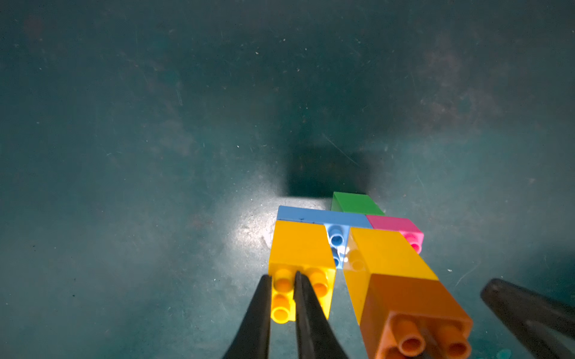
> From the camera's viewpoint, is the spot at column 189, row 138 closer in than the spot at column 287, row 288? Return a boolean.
False
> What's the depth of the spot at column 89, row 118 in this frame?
0.167 metres.
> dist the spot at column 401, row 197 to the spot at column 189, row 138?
0.191 metres.
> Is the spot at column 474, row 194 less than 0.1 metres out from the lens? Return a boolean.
False
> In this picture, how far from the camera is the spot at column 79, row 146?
0.173 metres.
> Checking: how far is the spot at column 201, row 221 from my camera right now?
0.190 metres.
